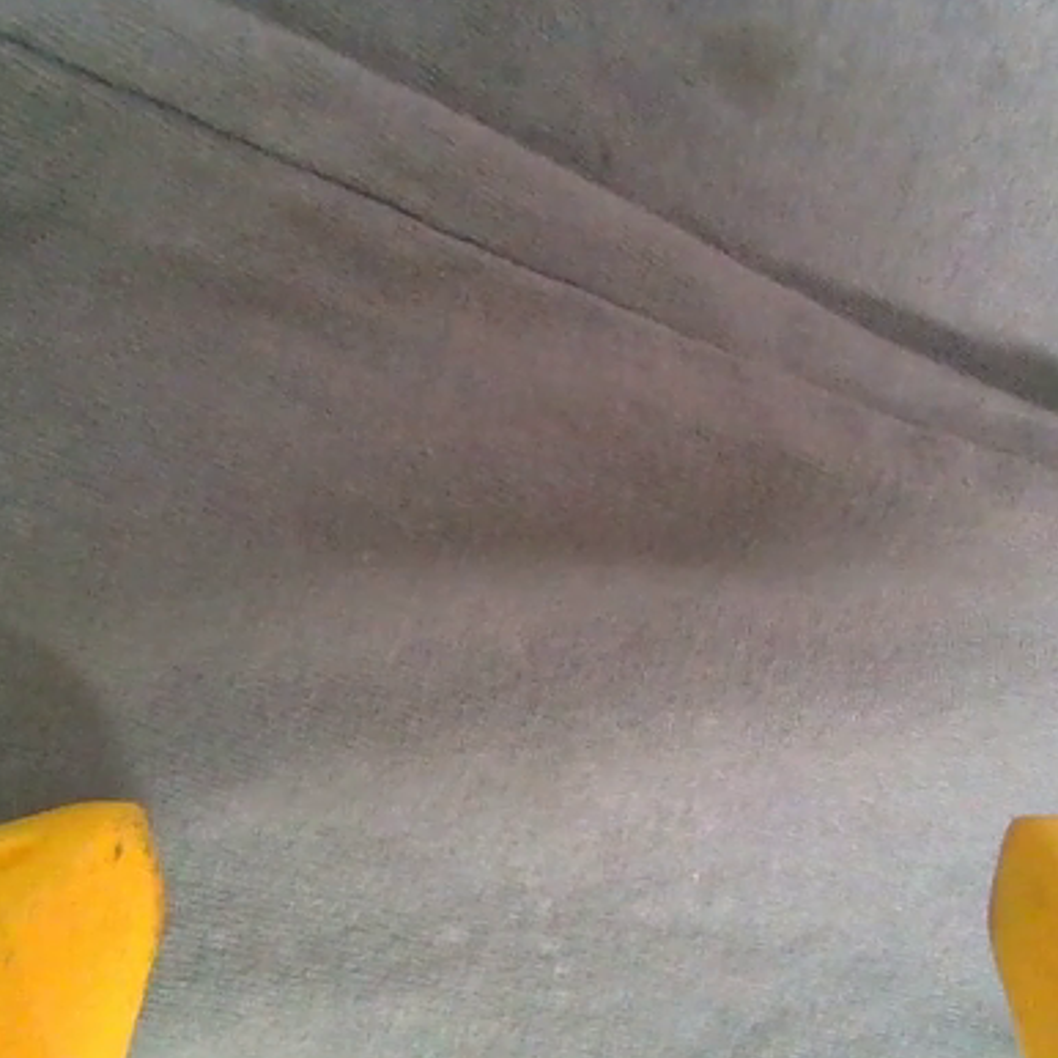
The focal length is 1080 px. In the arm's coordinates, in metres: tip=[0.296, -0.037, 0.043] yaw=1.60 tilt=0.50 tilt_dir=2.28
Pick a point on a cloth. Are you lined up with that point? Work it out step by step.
Cloth: pixel (576, 640)
Going straight down, the gripper lands at: (468, 735)
Offset right in the picture: about 0.012 m
Offset up in the picture: about 0.010 m
Picture right, in the arm's axes = (cos(yaw), sin(yaw)) = (cos(1.60), sin(1.60)) = (-0.029, 1.000)
Picture up, in the arm's axes = (-sin(yaw), cos(yaw)) = (-1.000, -0.029)
Move = offset right * picture right + offset up * picture up = 0.012 * (-0.029, 1.000) + 0.010 * (-1.000, -0.029) = (-0.010, 0.012) m
Goal = tip + move = (0.296, -0.037) + (-0.010, 0.012) = (0.286, -0.025) m
Distance to move = sqrt((-0.010)^2 + 0.012^2) = 0.016 m
Lined up (within 0.02 m)? 0.016 < 0.02, so yes
